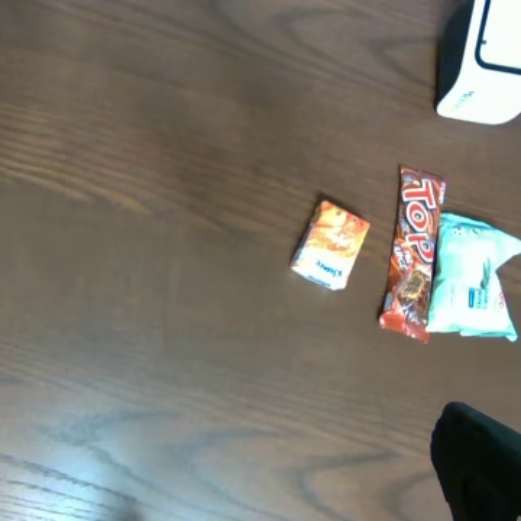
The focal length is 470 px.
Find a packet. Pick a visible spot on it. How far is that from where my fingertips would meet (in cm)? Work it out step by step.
Where the fingertips would meet: at (202, 427), depth ≈ 9.5 cm
Packet: at (469, 311), depth ≈ 44.9 cm
Ahead = object depth - fingertip depth = 44.9 - 9.5 = 35.4 cm
Right of the fingertips ≈ 25.4 cm
Down from the fingertips ≈ 1.5 cm
Total distance = √(ahead² + right² + down²) = √(35.4² + 25.4² + 1.5²) = 43.6 cm
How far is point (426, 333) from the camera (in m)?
0.464
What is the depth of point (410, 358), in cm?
47.6
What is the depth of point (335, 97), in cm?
51.4
